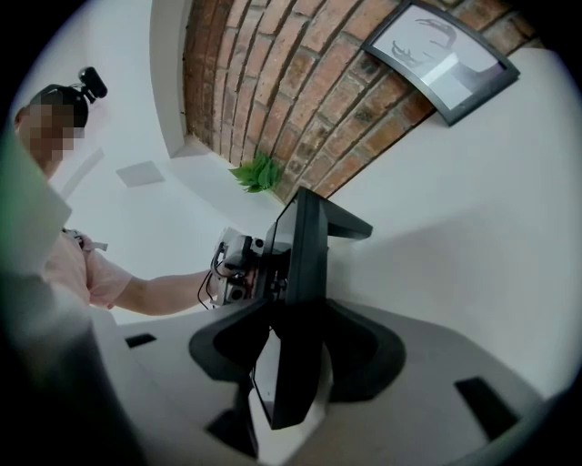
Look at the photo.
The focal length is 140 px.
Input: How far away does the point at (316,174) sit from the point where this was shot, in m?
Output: Estimated at 0.403 metres.
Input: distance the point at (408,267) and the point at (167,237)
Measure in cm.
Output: About 77.1 centimetres, straight-line.
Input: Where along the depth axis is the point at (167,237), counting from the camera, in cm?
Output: Estimated at 47.6 centimetres.
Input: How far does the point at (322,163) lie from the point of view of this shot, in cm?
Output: The depth is 36.5 centimetres.
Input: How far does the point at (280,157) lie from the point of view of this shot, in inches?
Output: The depth is 16.4 inches.
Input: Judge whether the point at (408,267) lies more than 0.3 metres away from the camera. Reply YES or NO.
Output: NO
